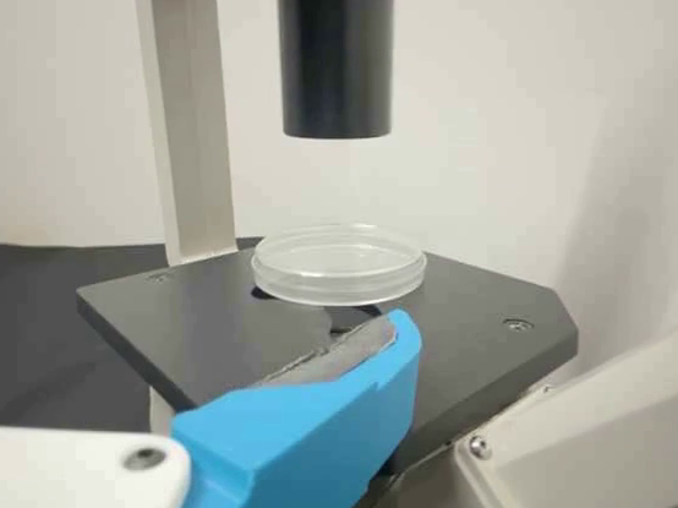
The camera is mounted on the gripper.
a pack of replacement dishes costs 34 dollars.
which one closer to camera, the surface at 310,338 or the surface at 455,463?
the surface at 455,463

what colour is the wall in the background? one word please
white

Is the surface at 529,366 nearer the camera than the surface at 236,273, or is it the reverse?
the surface at 529,366

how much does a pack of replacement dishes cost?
a pack costs 34 dollars.

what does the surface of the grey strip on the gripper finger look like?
worn, with ragged edges

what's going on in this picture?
a clear round dish sits on a dark platform under a black cylinder, with a blue gripper finger reaching in from the front.

